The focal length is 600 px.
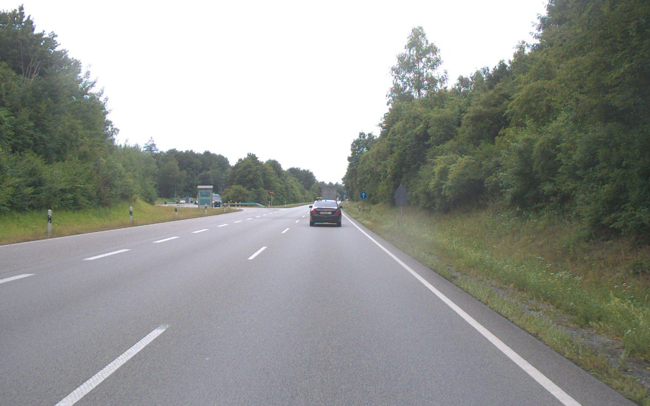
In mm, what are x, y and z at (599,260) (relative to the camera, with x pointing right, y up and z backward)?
(6098, -1215, -13204)

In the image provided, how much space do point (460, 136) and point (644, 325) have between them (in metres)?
29.4

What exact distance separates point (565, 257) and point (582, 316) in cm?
693

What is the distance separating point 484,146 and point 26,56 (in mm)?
42331

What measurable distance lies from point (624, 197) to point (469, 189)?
15.4 m

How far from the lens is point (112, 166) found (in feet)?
143

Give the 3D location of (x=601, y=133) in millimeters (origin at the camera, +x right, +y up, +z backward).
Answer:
(6952, 1663, -14887)

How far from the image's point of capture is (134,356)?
231 inches

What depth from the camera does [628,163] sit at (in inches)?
515

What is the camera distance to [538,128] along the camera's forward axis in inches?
889

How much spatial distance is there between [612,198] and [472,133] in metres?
17.7

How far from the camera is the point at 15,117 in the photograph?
118 ft

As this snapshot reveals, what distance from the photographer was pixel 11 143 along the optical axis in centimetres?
3514

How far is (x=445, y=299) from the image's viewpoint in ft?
30.5

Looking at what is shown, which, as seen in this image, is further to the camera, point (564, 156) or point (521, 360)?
point (564, 156)

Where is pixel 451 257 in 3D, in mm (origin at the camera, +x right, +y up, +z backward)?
(3527, -1442, -16562)

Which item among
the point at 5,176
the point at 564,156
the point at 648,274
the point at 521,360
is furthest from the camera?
the point at 5,176

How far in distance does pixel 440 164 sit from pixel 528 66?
9.60 metres

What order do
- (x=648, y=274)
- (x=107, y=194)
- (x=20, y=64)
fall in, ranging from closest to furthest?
(x=648, y=274), (x=107, y=194), (x=20, y=64)

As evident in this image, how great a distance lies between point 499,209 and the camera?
81.8 feet

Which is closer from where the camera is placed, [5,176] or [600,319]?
[600,319]

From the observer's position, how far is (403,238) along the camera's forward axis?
80.6 feet

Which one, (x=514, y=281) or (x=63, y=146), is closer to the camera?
(x=514, y=281)
